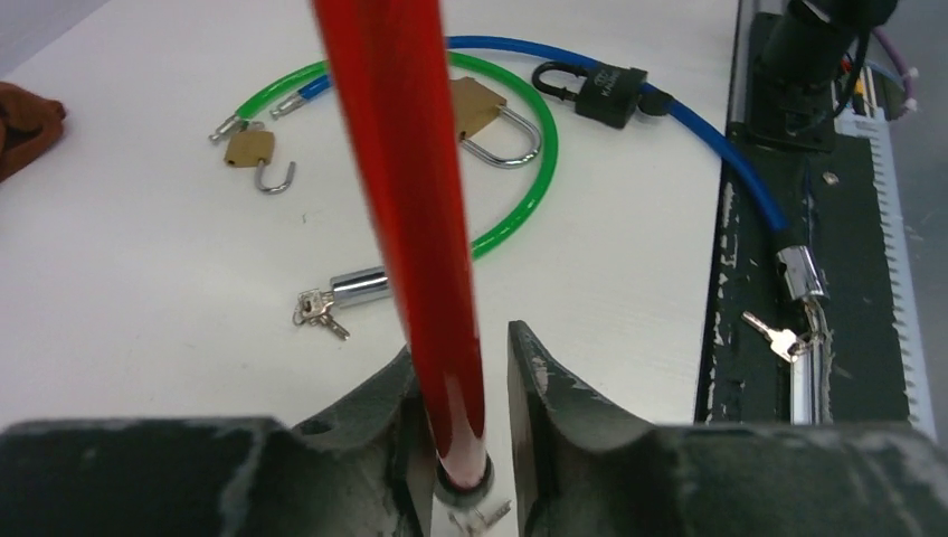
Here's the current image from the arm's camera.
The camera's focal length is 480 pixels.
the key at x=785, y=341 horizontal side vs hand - Right.
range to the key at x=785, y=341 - 0.31 m.
